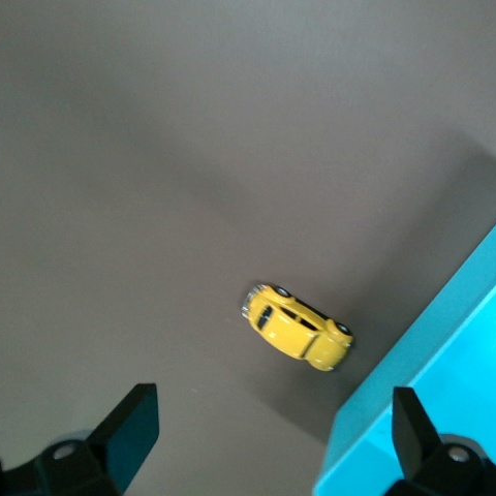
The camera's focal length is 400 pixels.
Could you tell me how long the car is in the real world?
~4.4 inches
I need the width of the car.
~2.0 inches
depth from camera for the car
~14.6 inches
